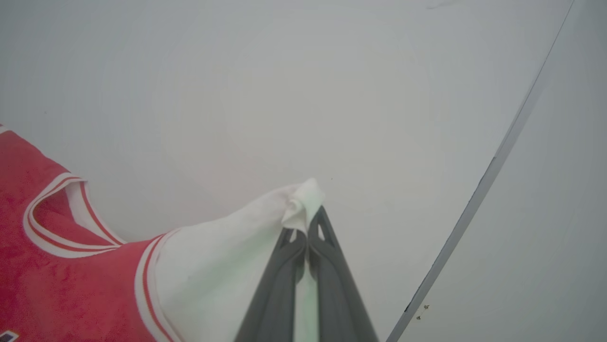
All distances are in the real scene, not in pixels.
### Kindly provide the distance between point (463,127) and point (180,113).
48.0 centimeters.

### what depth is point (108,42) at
39.5 centimeters.

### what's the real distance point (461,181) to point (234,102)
40.7 centimeters.

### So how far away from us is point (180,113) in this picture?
41.5 centimeters.

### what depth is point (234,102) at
40.5 centimeters.

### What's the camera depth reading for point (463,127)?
37.5 centimeters.

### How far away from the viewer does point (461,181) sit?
39.2 centimeters.

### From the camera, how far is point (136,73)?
40.5 centimeters.

